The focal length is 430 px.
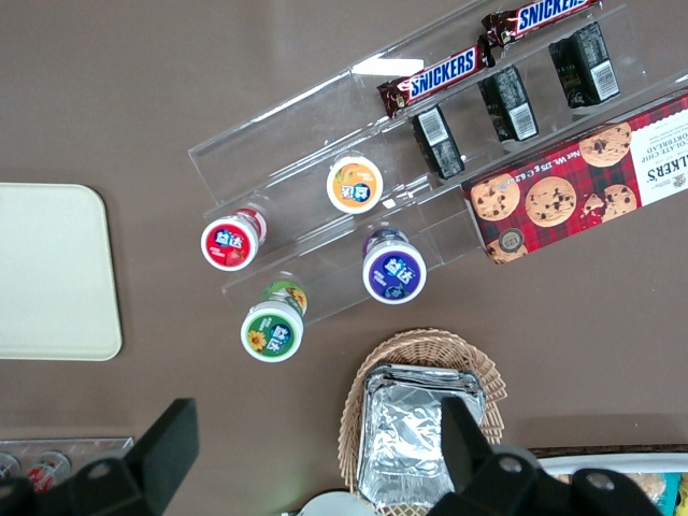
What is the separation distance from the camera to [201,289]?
0.597 meters

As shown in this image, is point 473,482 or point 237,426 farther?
point 237,426

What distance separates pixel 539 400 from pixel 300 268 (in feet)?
1.342

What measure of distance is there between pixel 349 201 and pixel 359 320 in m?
0.265

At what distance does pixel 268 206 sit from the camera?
56.3cm

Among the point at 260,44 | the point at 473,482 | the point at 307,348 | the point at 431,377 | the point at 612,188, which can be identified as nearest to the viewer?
the point at 473,482

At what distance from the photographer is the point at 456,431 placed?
0.387 ft

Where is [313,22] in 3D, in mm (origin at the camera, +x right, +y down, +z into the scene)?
(-45, -279, 514)

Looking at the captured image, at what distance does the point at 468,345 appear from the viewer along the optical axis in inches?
22.93

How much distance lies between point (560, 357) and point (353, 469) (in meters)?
0.341

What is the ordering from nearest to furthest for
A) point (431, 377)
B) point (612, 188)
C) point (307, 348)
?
point (612, 188) < point (431, 377) < point (307, 348)

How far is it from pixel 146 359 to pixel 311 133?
1.323 feet

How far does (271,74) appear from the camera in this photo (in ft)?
1.731

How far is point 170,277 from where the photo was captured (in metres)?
0.594

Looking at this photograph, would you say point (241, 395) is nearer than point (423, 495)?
No

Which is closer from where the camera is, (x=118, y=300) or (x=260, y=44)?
(x=260, y=44)

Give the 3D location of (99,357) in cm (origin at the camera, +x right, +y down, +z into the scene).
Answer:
(-36.4, 14.9, 62.2)

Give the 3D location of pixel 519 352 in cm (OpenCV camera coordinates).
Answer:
(24.6, 14.2, 62.3)

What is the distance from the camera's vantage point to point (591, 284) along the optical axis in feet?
1.955

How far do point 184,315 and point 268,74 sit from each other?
346mm

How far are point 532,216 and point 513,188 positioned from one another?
0.113 feet

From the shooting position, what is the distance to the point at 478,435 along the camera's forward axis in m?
0.113

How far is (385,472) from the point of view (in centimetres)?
56.9
